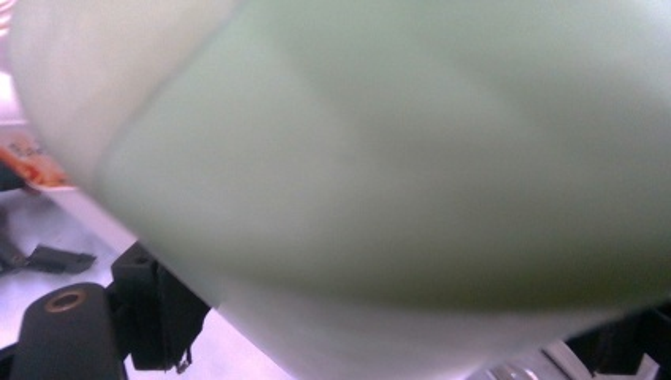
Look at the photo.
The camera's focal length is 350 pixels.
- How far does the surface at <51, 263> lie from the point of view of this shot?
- around 0.251 metres
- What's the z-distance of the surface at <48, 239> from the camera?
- around 0.290 metres
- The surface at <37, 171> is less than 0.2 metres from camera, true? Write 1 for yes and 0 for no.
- 0
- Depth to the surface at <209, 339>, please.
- around 0.253 metres
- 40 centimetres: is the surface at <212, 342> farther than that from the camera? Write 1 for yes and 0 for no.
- 0
